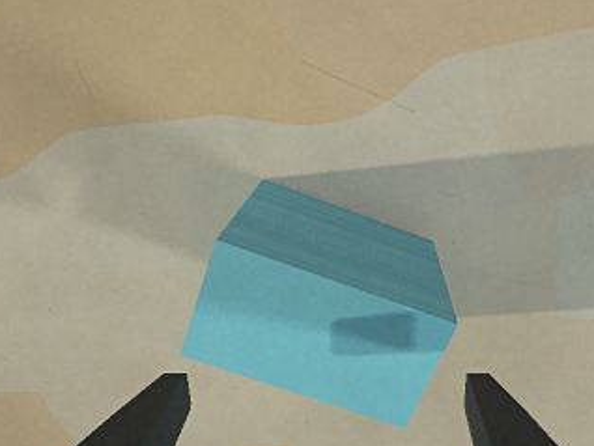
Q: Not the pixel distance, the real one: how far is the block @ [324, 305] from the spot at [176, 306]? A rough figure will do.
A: 8 cm
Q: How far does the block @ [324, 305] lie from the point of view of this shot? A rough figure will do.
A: 12 cm
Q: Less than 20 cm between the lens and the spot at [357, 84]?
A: yep
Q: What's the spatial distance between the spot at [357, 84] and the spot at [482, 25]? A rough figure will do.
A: 4 cm
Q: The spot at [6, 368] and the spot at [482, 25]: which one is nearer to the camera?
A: the spot at [482, 25]
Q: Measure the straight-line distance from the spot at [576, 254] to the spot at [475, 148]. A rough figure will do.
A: 5 cm
